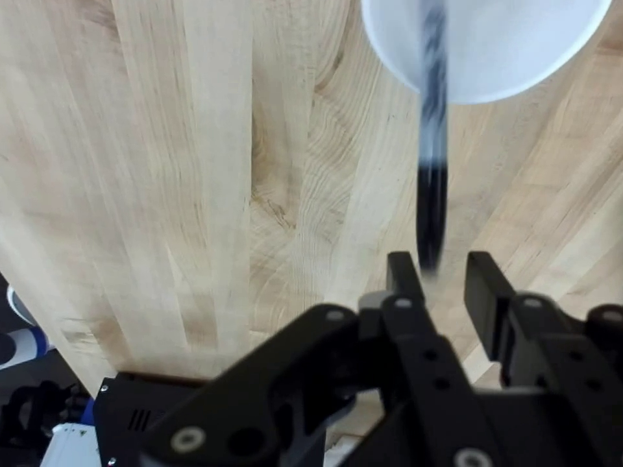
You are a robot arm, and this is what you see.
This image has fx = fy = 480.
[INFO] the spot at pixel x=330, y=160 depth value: 395mm
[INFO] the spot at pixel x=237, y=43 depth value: 320mm
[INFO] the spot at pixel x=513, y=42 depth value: 193mm
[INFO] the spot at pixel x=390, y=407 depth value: 109mm
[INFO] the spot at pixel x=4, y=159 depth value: 434mm
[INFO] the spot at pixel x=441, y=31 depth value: 178mm
